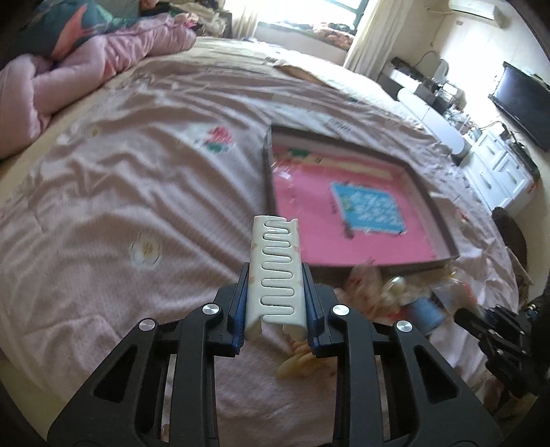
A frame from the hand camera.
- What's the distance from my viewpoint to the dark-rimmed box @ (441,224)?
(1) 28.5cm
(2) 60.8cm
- 1
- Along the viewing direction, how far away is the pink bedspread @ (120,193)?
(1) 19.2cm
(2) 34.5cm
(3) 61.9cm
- 1
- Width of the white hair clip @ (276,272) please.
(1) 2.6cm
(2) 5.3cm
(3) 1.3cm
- 1
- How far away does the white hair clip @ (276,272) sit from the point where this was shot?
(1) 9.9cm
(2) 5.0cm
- 1
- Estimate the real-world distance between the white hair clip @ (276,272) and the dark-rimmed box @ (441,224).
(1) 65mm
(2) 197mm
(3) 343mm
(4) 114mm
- 3
